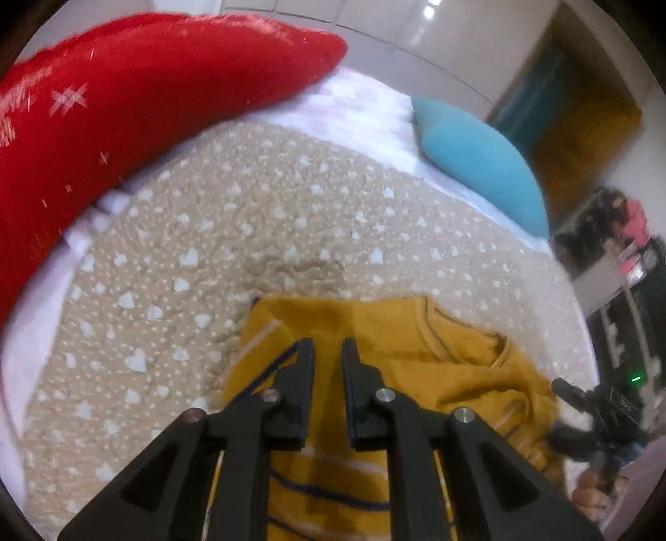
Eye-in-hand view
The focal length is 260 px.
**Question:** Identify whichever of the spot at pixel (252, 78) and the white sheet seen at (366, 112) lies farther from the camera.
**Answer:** the white sheet seen at (366, 112)

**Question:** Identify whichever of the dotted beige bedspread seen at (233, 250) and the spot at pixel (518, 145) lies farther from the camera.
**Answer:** the spot at pixel (518, 145)

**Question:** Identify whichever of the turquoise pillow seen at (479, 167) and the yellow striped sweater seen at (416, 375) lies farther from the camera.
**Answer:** the turquoise pillow

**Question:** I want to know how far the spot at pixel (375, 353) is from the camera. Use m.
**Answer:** 0.203 m

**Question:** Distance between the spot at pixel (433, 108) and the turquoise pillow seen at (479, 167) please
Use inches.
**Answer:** 8.6 in

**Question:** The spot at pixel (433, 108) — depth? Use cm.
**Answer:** 52.8 cm

